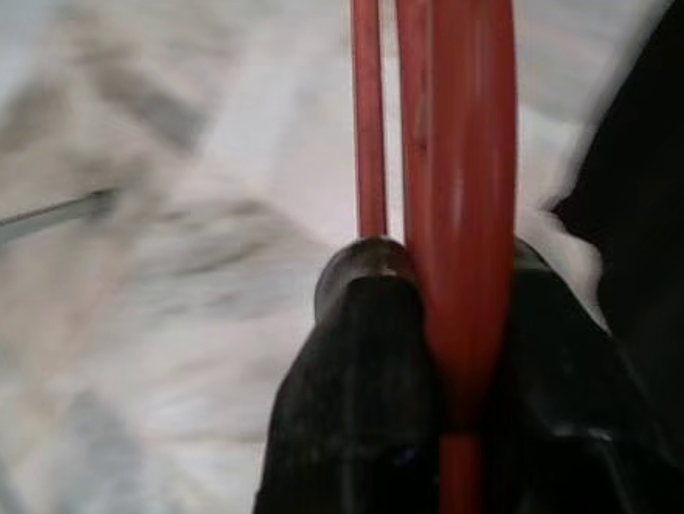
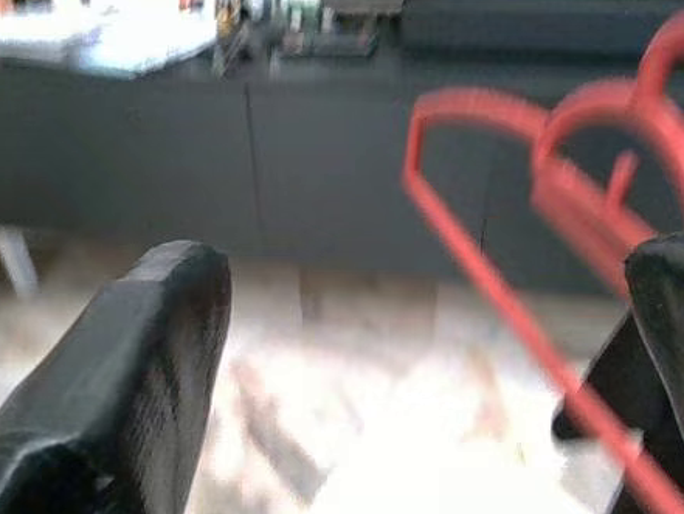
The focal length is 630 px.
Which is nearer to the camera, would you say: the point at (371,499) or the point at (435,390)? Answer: The point at (371,499).
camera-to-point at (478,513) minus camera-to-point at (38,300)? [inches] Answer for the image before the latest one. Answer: Approximately -30.0 inches.
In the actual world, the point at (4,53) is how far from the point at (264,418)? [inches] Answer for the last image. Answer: Approximately 29.9 inches.
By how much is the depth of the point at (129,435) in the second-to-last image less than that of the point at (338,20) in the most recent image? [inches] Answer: 17.4 inches.
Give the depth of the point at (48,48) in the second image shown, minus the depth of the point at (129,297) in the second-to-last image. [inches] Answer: 7.9 inches.
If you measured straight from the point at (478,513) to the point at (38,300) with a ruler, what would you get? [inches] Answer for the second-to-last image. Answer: Approximately 34.2 inches.
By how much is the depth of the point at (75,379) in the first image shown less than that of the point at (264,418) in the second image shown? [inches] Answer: 14.3 inches.
